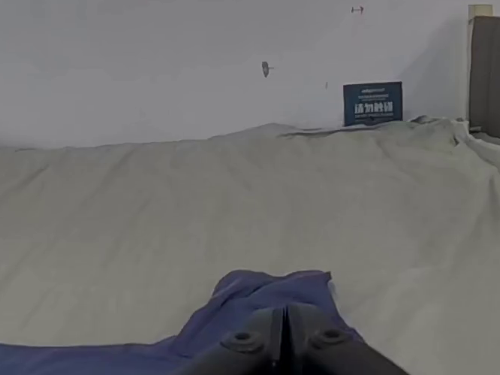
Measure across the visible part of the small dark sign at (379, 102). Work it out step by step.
Actual size ~ 17.5 cm
Endpoints: (344, 104), (402, 102)
Size in the image = sqrt((402 - 344)**2 + (104 - 102)**2) = 58 px
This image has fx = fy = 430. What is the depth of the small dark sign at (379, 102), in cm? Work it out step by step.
Distance = focal length * actual size / size in the image = 430 * 17.5 / 58 = 129.7 cm
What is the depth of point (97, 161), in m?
1.005
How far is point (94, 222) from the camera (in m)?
0.690
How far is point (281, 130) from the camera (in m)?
1.182
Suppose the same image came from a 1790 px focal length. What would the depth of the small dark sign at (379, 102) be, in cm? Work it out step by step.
Distance = focal length * actual size / size in the image = 1790 * 17.5 / 58 = 540.1 cm
